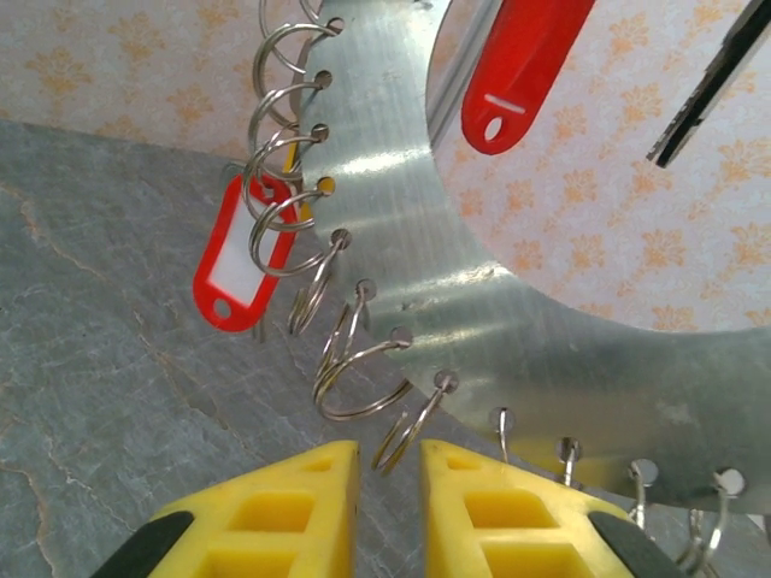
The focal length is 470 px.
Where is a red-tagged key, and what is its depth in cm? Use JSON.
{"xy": [531, 39], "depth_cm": 9.5}
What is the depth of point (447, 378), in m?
0.10
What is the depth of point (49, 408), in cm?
26.8
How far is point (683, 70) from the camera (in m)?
0.56
